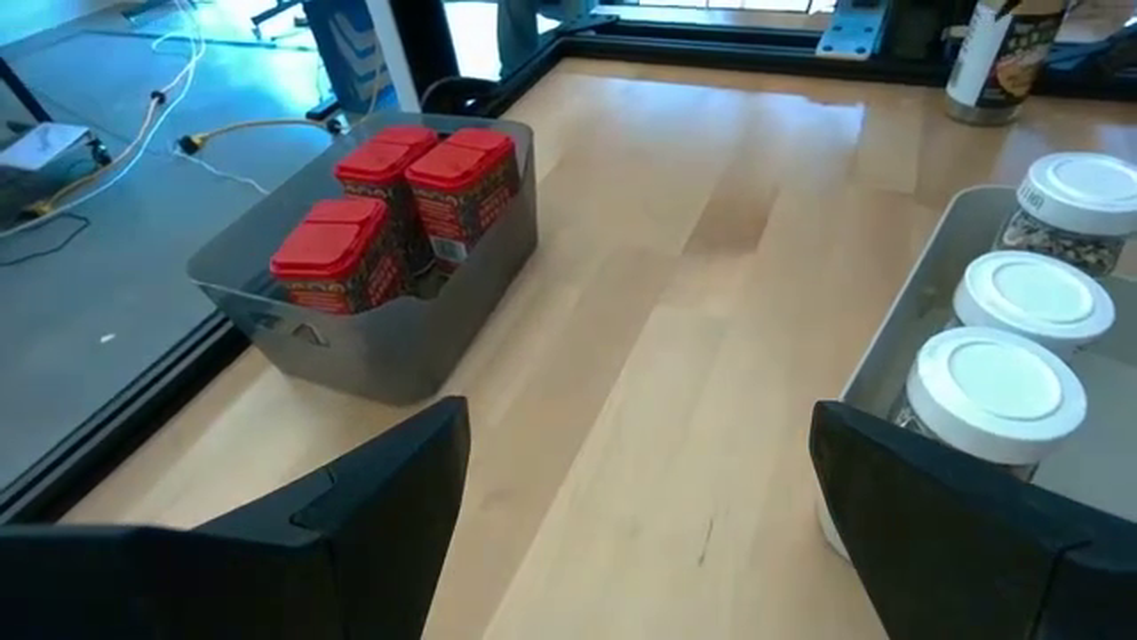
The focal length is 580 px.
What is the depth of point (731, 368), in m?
0.332
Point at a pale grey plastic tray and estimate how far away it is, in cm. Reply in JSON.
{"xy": [1088, 472], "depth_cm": 26.5}
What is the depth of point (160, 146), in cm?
263.5
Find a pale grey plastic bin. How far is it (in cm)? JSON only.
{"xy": [384, 352], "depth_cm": 29.9}
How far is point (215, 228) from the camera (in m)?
2.116
